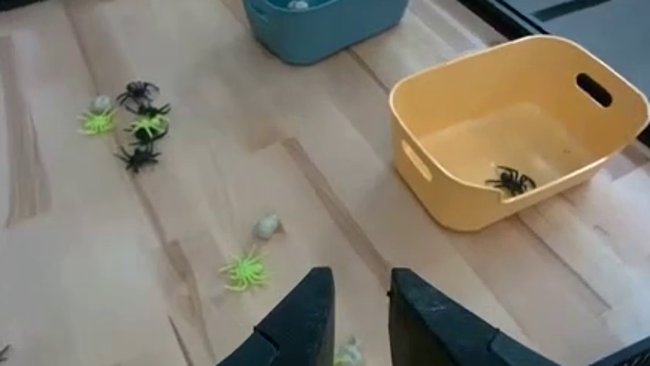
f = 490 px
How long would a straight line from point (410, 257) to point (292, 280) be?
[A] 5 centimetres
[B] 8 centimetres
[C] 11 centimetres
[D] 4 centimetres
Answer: [B] 8 centimetres
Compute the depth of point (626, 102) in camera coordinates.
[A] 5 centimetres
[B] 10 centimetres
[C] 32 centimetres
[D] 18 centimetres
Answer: [C] 32 centimetres
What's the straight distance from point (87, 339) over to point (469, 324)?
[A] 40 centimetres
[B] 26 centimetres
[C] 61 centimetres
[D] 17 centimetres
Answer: [B] 26 centimetres
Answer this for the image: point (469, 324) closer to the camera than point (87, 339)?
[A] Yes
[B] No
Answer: [A] Yes
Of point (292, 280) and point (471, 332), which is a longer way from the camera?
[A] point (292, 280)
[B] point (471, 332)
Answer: [A] point (292, 280)
